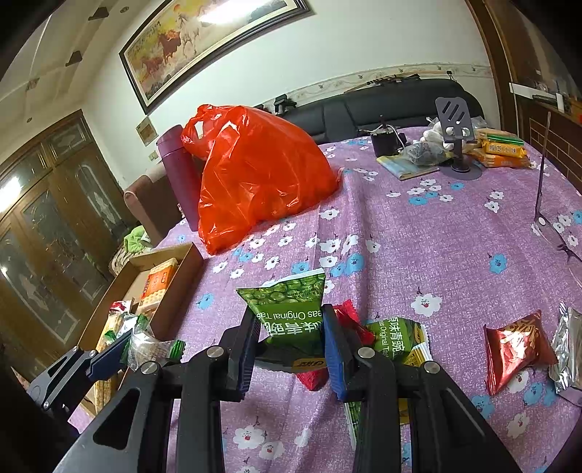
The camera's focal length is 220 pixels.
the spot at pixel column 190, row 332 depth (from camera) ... 9.3in
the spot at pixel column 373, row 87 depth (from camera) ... 42.9in
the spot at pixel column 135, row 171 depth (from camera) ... 94.4in
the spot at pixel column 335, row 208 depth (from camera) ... 12.2in
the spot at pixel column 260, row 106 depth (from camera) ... 57.4in
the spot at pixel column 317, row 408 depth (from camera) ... 5.0in
